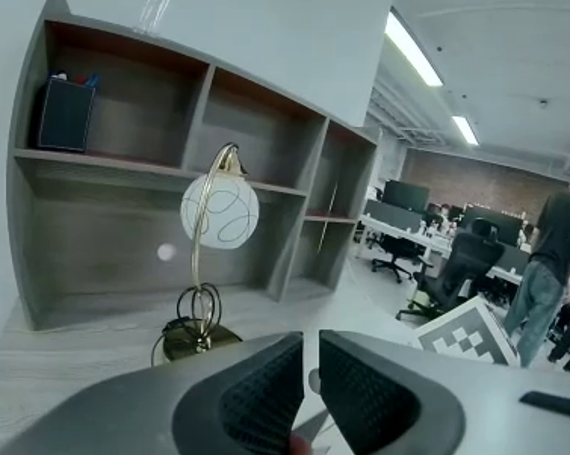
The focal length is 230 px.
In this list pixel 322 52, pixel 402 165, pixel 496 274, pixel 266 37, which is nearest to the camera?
pixel 266 37

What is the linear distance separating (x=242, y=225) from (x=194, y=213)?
0.242 feet

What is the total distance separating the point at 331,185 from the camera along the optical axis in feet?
2.57

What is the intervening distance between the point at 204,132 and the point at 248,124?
11.6cm

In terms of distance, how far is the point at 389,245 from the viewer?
285.0 cm

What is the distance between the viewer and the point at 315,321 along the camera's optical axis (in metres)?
0.59

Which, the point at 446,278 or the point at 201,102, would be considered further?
the point at 446,278

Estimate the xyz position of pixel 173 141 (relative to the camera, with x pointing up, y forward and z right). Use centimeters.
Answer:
(18.8, 46.7, -24.9)

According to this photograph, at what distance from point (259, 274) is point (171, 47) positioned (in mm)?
629

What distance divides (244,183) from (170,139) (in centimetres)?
24.5

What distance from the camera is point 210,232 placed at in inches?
12.99

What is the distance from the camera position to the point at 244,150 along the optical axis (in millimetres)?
571

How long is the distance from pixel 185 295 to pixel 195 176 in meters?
0.34

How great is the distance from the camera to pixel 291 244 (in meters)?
0.61

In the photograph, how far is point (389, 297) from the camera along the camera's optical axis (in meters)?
2.25

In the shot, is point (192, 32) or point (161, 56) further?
point (192, 32)

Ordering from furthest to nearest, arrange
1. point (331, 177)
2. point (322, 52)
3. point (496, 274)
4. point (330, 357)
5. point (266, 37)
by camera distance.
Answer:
point (496, 274), point (331, 177), point (322, 52), point (266, 37), point (330, 357)

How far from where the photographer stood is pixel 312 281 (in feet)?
2.70

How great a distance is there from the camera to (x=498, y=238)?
156.2 cm

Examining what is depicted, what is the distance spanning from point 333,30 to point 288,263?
2.423 ft

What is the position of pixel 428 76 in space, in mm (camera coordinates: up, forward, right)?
(1469, 1688, 1346)

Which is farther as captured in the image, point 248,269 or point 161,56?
point 248,269

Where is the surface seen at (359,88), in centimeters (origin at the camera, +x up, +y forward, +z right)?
(50.7, 71.9, 25.9)
